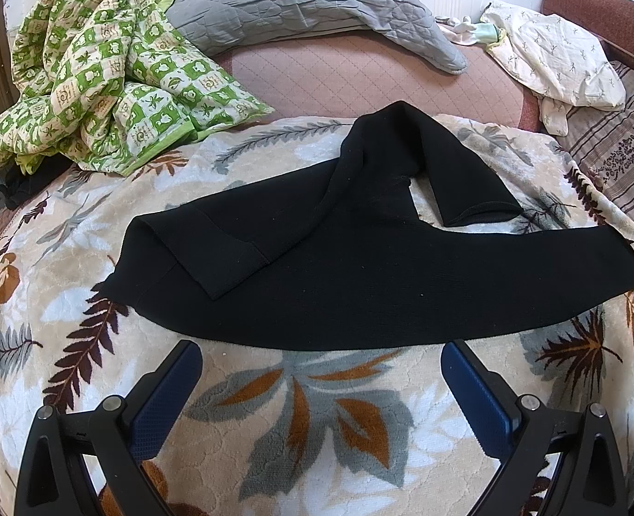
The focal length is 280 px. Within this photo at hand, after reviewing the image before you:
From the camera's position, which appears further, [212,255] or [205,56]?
[205,56]

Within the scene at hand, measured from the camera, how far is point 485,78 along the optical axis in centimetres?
42.5

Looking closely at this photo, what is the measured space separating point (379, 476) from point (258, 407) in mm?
89

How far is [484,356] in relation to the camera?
18.1 centimetres

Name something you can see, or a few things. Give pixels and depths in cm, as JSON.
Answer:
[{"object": "black pants", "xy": [336, 275], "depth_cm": 21.1}, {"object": "waistband", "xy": [188, 252], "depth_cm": 22.0}, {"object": "leaf-patterned blanket", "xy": [317, 418], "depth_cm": 15.9}]

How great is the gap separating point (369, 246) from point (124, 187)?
0.342 metres

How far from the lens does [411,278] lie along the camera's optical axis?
213 mm

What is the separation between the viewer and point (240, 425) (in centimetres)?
15.5

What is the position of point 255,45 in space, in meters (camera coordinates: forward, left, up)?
(0.415, 0.117, 0.397)

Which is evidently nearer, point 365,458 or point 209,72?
point 365,458

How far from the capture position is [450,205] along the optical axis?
0.903 feet

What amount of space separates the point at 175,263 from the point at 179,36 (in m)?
0.440

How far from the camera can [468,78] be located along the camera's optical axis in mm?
428

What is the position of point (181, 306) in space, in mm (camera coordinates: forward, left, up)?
(199, 104, -37)

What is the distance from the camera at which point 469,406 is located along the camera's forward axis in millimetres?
81

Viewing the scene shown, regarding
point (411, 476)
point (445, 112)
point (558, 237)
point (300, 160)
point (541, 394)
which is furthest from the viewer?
point (445, 112)

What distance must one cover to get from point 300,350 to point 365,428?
0.070m

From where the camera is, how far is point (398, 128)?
1.076ft
